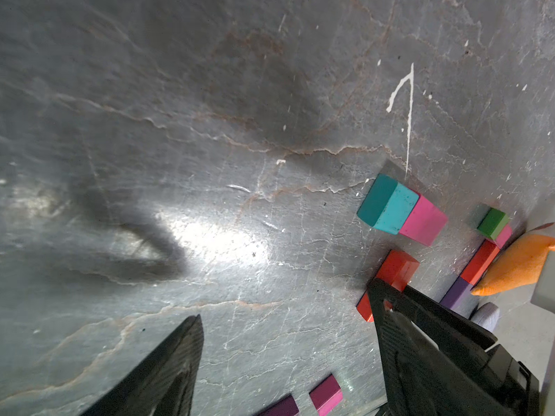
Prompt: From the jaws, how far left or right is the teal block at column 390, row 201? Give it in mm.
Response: 57 mm to the right

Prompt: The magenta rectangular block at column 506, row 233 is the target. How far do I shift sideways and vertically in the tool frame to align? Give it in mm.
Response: 281 mm to the right and 88 mm down

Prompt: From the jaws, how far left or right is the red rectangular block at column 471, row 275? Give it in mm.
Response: 247 mm to the right

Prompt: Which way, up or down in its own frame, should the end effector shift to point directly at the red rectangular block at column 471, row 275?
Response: down

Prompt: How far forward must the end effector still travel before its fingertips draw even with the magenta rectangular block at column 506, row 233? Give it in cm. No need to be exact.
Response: ~19 cm

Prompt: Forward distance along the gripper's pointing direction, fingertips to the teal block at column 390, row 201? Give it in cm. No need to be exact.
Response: ~6 cm

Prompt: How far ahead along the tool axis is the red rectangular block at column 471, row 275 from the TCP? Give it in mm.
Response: ~181 mm

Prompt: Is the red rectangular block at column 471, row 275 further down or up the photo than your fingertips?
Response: up

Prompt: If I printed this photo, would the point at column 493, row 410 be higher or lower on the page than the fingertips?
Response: lower

